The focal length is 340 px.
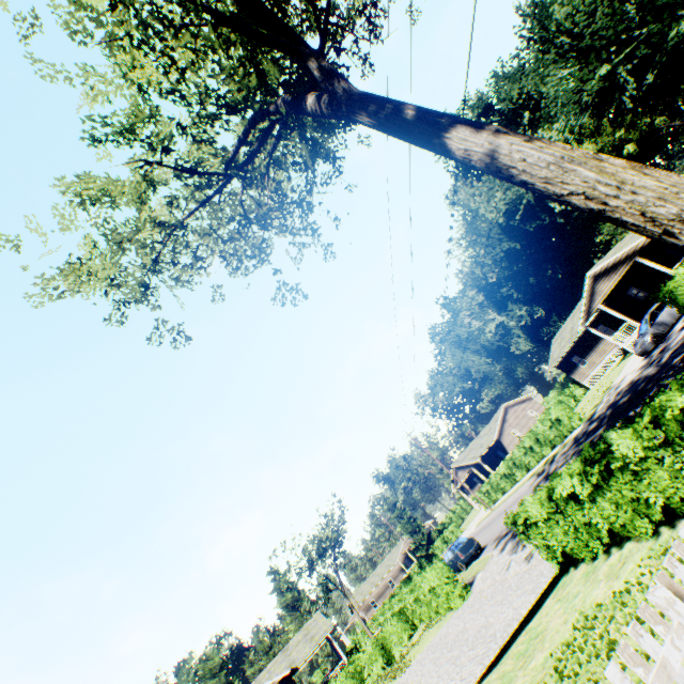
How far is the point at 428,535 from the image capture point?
191 feet

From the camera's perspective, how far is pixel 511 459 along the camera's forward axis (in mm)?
34688

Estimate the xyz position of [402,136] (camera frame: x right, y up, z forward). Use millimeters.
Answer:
(932, 3177, 5281)

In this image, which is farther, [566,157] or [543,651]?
[543,651]

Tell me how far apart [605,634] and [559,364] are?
41973 mm

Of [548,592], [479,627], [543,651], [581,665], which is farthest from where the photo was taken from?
[479,627]

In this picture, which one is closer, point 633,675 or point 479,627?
point 633,675

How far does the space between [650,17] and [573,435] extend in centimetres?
2355

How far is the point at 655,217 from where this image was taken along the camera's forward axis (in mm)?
3346

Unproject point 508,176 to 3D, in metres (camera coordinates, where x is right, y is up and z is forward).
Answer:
(2.09, 2.07, 4.29)

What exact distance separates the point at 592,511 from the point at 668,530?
136 centimetres

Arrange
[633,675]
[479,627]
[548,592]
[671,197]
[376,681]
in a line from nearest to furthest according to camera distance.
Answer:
[671,197], [633,675], [548,592], [479,627], [376,681]

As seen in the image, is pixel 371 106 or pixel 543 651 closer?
pixel 371 106

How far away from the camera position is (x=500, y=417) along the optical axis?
1982 inches

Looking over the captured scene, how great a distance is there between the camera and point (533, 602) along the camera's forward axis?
946 cm

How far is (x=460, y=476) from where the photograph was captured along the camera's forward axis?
5053cm

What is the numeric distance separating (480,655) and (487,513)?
32.4 metres

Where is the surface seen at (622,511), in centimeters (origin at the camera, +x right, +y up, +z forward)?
(609, -368, 742)

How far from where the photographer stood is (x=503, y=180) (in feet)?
14.6

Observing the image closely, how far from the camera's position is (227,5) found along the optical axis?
33.7 ft

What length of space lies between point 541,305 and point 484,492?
3030cm

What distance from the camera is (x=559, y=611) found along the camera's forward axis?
8281mm

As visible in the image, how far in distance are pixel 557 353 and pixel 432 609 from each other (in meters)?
33.2
